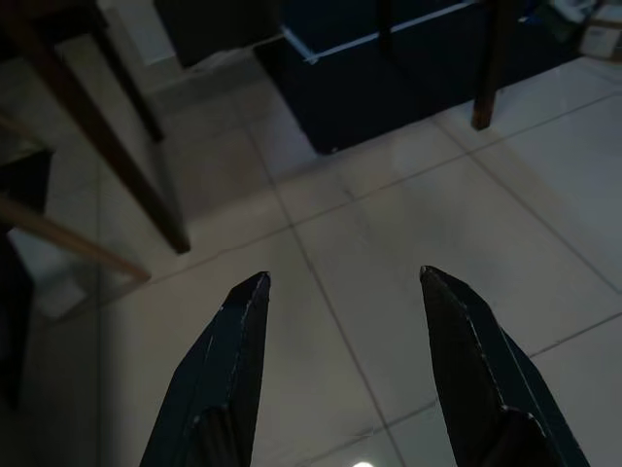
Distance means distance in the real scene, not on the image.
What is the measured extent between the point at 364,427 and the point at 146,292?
62.2cm

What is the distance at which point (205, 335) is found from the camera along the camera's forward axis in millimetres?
83

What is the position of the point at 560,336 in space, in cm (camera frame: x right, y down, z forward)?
(48.7, 20.3, 77.8)

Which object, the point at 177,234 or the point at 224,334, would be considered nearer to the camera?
the point at 224,334

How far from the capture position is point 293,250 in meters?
1.004

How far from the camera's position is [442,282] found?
0.097 metres

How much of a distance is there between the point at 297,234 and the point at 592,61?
111.0cm

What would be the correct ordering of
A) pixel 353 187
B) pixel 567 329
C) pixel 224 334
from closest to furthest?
pixel 224 334 → pixel 567 329 → pixel 353 187

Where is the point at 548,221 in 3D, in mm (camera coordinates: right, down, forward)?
(553, -28, 929)

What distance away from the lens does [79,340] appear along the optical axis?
37.40 inches

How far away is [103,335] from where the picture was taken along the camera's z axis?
948mm

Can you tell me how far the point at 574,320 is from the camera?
79.1 centimetres

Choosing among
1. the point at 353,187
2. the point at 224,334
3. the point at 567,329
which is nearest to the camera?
the point at 224,334

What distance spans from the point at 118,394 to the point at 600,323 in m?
1.012

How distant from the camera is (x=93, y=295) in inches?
40.39

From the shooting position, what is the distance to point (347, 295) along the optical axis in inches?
35.64

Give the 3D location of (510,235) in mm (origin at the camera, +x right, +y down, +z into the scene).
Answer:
(459, 6, 922)

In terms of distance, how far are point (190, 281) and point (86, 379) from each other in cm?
31.0

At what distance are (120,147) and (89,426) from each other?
23.32 inches

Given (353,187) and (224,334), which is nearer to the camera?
(224,334)

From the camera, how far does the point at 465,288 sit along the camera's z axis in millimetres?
97

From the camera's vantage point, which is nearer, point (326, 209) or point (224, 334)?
point (224, 334)
